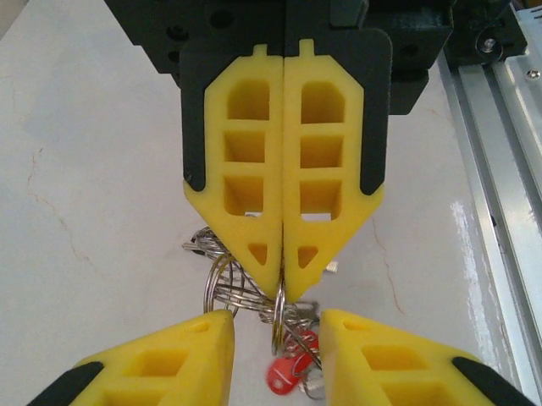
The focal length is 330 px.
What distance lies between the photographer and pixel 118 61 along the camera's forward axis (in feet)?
1.576

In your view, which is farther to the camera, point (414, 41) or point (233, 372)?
point (233, 372)

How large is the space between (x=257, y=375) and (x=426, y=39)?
229 millimetres

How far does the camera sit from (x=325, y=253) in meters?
0.083

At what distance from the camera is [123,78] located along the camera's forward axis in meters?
0.457

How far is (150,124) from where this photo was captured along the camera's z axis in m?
0.396

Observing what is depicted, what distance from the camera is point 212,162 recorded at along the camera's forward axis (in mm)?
84

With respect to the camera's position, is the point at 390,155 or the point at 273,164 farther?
the point at 390,155

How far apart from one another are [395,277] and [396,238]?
32 millimetres

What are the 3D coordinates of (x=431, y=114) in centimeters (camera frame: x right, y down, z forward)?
(15.2, -8.3, 31.4)

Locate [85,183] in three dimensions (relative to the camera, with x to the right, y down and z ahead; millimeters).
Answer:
(-209, -21, 372)

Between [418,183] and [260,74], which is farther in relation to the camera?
[418,183]

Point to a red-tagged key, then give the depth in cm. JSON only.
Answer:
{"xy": [284, 377], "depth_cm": 22.8}

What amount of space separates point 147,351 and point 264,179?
0.153 ft

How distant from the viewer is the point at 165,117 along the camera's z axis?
0.397 m

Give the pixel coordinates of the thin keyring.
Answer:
(277, 328)

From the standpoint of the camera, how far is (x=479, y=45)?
1.068 ft

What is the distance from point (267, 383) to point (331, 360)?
0.604 feet

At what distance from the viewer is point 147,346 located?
7.1 centimetres
